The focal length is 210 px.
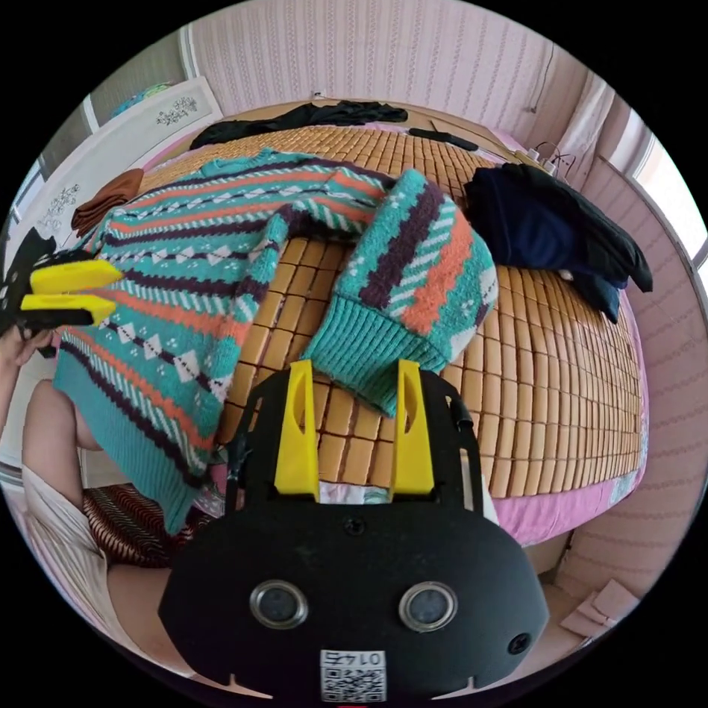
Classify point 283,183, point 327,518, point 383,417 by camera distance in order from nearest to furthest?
point 327,518
point 383,417
point 283,183

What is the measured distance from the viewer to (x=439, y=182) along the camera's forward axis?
327 millimetres

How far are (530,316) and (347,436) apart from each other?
0.287m

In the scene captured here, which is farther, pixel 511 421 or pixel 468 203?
pixel 468 203

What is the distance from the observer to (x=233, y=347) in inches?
7.48

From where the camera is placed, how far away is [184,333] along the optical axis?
196 millimetres

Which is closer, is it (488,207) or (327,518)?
(327,518)

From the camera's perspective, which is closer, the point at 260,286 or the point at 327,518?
the point at 327,518

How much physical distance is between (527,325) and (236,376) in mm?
364

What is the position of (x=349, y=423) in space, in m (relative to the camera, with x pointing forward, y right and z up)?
(0.187, -0.004, -0.064)

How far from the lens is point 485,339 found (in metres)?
0.215

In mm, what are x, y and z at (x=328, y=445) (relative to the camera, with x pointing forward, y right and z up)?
(182, -24, -84)

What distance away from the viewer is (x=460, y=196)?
12.30 inches

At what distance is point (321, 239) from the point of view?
253mm

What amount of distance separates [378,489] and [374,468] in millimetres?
23

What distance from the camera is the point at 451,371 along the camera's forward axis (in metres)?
0.203

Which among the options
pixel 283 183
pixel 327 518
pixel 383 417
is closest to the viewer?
pixel 327 518

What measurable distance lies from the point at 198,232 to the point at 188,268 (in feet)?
0.277

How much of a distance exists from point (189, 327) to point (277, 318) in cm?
10.9

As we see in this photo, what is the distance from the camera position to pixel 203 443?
0.162m

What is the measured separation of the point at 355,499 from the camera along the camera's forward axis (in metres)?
0.169

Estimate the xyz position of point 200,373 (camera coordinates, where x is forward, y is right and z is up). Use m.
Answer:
(0.183, -0.160, -0.019)

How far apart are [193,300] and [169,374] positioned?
94 millimetres
